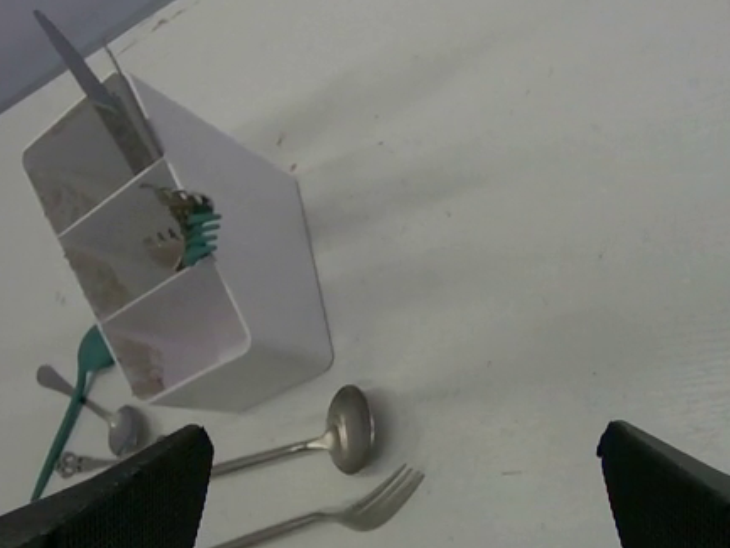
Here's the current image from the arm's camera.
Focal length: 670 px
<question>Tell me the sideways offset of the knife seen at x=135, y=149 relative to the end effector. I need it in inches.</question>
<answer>Around 5.6 inches left.</answer>
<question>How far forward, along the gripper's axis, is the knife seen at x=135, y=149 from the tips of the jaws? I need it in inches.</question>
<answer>Still 8.3 inches.</answer>
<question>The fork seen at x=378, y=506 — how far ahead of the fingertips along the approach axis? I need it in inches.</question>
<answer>Around 3.2 inches to go.</answer>
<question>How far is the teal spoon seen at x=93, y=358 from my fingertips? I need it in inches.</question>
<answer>Close to 17.2 inches.</answer>
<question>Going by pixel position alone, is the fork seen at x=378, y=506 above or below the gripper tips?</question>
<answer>The fork seen at x=378, y=506 appears below the gripper tips in the photo.</answer>
